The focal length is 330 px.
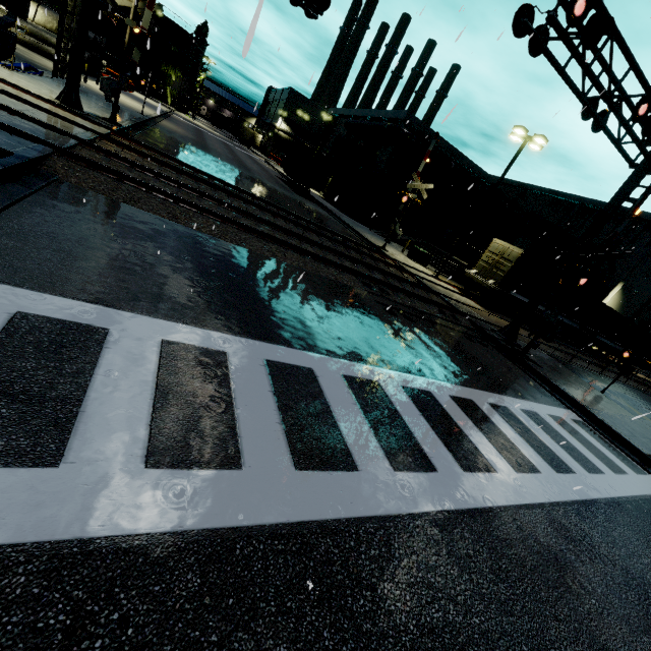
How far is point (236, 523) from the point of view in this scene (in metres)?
2.64

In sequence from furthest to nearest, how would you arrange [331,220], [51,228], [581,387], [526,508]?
[331,220]
[581,387]
[51,228]
[526,508]

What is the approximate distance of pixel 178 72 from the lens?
5900 centimetres

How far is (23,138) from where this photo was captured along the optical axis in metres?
7.30

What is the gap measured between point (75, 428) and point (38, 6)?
4770cm

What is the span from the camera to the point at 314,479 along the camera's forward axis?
11.1 feet

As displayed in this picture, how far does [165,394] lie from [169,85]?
250ft

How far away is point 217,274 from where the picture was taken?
6.64m

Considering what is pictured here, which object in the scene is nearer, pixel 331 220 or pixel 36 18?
pixel 331 220

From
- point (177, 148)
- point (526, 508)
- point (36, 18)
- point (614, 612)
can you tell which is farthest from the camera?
point (36, 18)

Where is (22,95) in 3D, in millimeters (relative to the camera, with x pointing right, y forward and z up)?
(-10234, 11008, 7791)

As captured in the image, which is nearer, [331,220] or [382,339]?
[382,339]

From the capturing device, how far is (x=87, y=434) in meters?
2.68

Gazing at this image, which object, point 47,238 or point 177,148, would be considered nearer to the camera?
point 47,238

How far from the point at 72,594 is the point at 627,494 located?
9.48m

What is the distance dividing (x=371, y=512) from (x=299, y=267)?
767 centimetres

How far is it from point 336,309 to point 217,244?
11.2 feet

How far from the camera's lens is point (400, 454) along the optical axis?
441cm

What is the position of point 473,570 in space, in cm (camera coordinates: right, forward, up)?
(152, 334, -251)

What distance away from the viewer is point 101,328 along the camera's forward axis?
3795 millimetres

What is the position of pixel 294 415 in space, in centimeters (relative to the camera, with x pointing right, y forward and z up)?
(-39, 407, -113)

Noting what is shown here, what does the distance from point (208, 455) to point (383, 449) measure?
2.32m

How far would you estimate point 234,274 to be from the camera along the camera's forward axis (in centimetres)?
707
